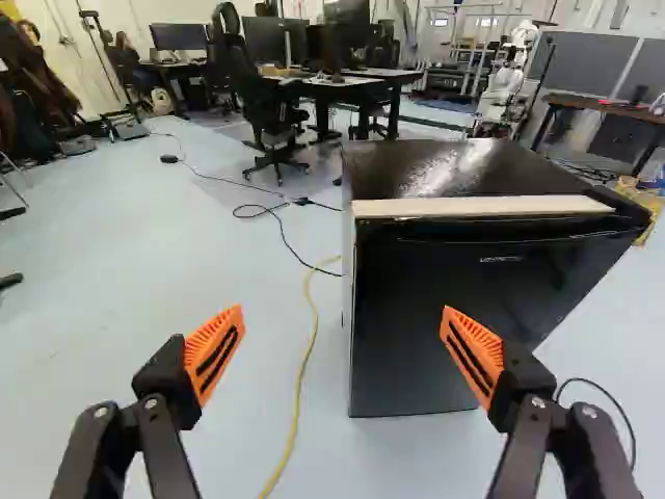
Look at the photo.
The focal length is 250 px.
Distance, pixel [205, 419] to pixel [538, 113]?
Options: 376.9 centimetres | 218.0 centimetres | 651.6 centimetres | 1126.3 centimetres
376.9 centimetres
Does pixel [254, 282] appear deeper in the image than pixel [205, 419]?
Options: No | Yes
Yes
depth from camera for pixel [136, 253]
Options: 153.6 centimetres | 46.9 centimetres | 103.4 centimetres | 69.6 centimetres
153.6 centimetres
